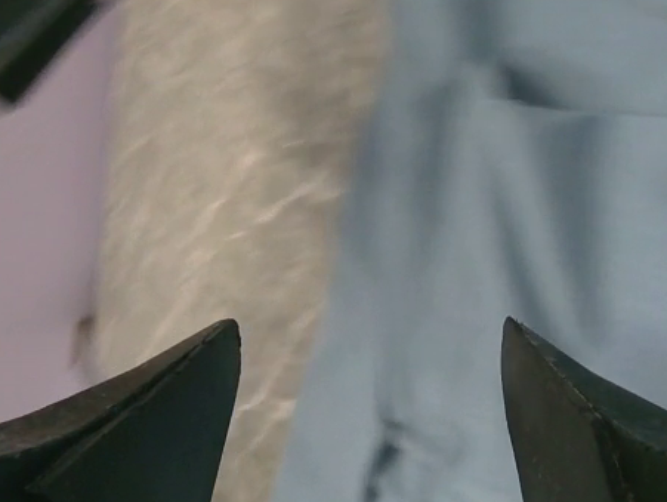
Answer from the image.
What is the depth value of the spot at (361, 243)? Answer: 322 mm
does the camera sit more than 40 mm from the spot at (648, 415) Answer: yes
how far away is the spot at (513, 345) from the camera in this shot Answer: 126 mm
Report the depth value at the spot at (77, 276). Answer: 779 mm
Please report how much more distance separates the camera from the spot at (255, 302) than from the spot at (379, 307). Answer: 114 mm
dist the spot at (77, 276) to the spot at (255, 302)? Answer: 443 mm
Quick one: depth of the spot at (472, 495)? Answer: 269 mm
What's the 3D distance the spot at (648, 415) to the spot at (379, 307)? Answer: 235 mm
